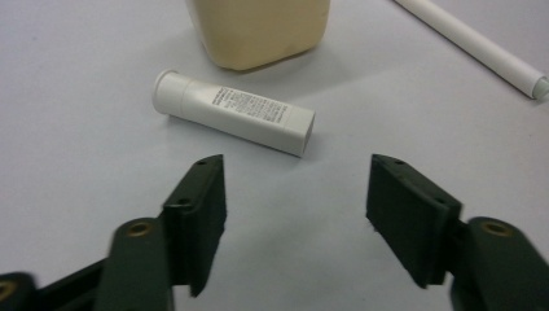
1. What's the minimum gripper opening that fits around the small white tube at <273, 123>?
Looks like 2.3 centimetres.
